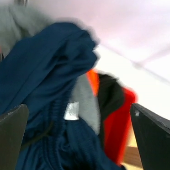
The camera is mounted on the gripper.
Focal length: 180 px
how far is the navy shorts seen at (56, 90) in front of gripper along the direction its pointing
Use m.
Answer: About 0.103 meters along the axis.
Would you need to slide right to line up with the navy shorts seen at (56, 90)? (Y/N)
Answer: N
